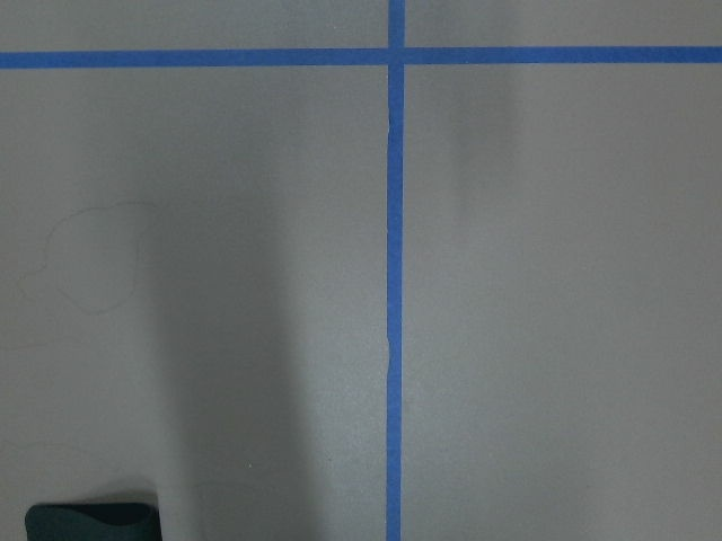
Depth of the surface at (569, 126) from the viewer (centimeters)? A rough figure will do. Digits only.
33
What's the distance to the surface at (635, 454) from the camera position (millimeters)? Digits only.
362
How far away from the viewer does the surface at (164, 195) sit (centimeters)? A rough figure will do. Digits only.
34
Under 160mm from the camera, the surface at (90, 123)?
No
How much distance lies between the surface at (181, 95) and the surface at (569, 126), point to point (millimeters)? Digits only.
246
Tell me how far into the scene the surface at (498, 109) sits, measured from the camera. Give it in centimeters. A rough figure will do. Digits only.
33
